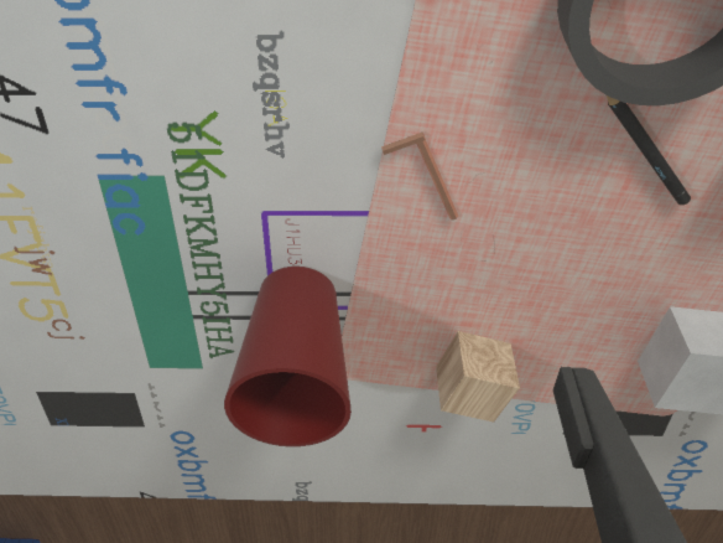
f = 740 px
(1) So is the pen left of the fingers, or right of them?
Solution: right
(2) For this image, determine the depth of the hex key at [430, 165]. Answer in mm.
Solution: roughly 396 mm
(3) How far should the end effector advance along its axis to be level with the cup? Answer in mm.
Solution: roughly 184 mm
